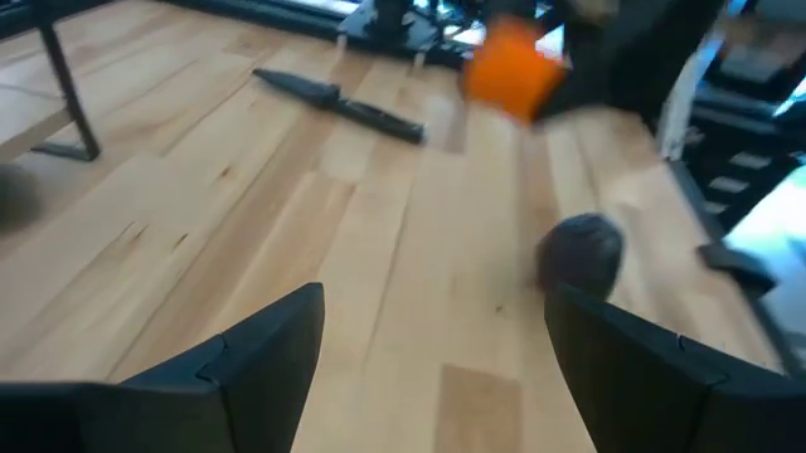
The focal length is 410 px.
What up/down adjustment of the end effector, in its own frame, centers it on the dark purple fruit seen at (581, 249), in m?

down 0.043m

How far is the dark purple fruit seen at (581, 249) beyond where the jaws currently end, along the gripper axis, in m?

0.139m

